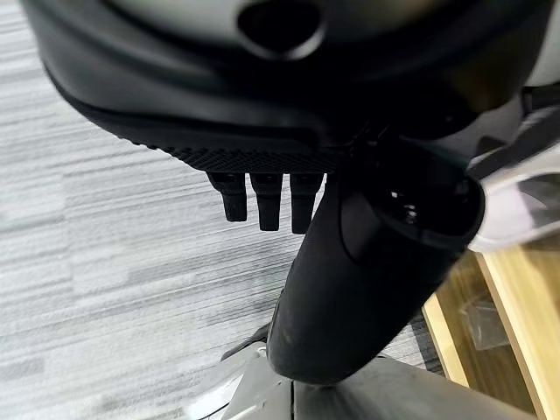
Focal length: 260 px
Query: Which is farther out, the surface at (213,127) or the surface at (206,316)?
Result: The surface at (206,316).
Query: How far does the camera sit from the surface at (101,146) in millimeters?
Result: Roughly 589 mm.
Query: I'd like the distance from the camera to the surface at (84,320). (Unit: millimeters)
Result: Roughly 509 mm.
Query: Any idea how far the surface at (40,391) is from the surface at (213,127) in millimeters?
Result: Roughly 699 mm.
Query: Does the surface at (40,391) appear closer to the camera than the surface at (10,131) in this picture? Write 1 for yes and 0 for no.
Result: 1
Query: Find the depth of the surface at (9,273). (Unit: millimeters)
Result: Roughly 513 mm.
